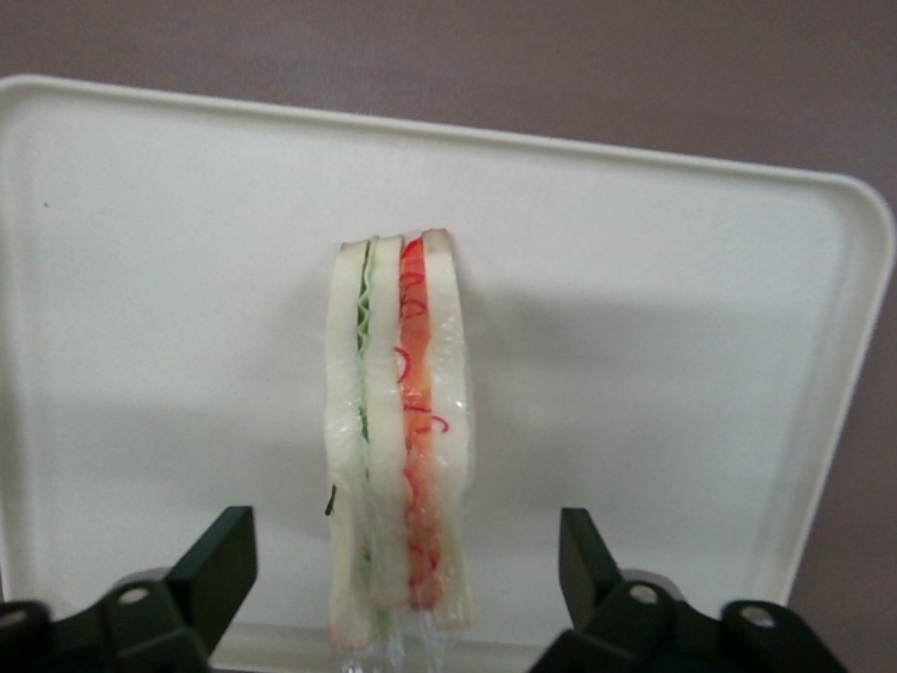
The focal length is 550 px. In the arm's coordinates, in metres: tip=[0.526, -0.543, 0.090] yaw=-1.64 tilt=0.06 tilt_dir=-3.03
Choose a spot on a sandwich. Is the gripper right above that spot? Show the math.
Sandwich: pixel (400, 447)
Where the gripper would land: (415, 485)
Gap right in the image ≈ -0.004 m
Gap up in the image ≈ 0.013 m
Image right, in the arm's axes = (cos(yaw), sin(yaw)) = (cos(-1.64), sin(-1.64)) = (-0.069, -0.998)
Image up, in the arm's axes = (-sin(yaw), cos(yaw)) = (0.998, -0.069)
Move = gap right · image right + gap up · image up = -0.004 · (-0.069, -0.998) + 0.013 · (0.998, -0.069) = (0.013, 0.003) m
Target = tip + move = (0.526, -0.543) + (0.013, 0.003) = (0.539, -0.540) m
Distance to move = √(0.013² + 0.003²) = 0.013 m
Lined up (within 0.02 m)? 0.013 < 0.02, so yes
